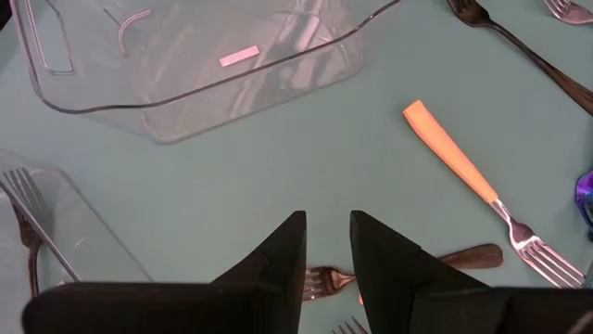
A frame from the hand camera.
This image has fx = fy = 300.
<question>In which horizontal direction in the image should the gripper be moved to increase its clearance from the orange-handled silver fork at column 536, row 253?
A. right
B. left</question>
<answer>B</answer>
<question>In this gripper-camera shot, is the dark fork at column 577, row 91 positioned within 400 mm of the fingertips, measured point to point?
A. No
B. Yes</question>
<answer>B</answer>
<question>If the gripper has to avoid the orange-handled silver fork at column 536, row 253, which way should it move vertically in the image, up or down?
A. down
B. up</question>
<answer>B</answer>
